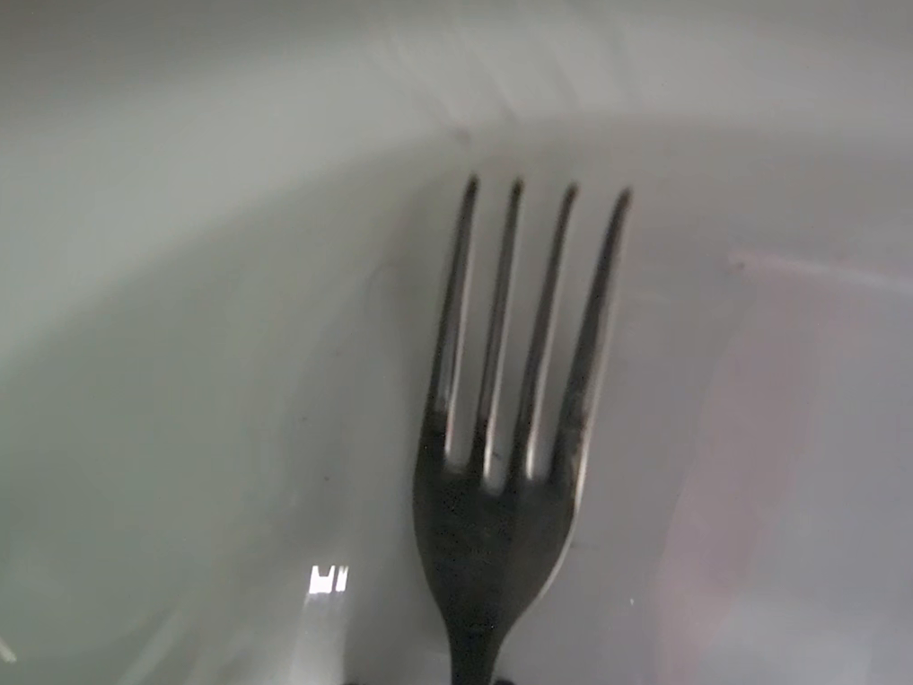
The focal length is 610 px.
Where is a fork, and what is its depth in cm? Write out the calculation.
Position in the image: (491, 529)
Endpoints: (419, 547), (555, 570)
Size in the image = √((555 - 419)² + (570 - 547)²) = 138 px
Real size ≈ 2.0 cm
Depth = focal length × real size / size in the image = 610 × 2.0 / 138 = 8.8 cm
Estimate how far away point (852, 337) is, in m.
0.071
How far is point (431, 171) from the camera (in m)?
0.074
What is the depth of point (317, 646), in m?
0.100
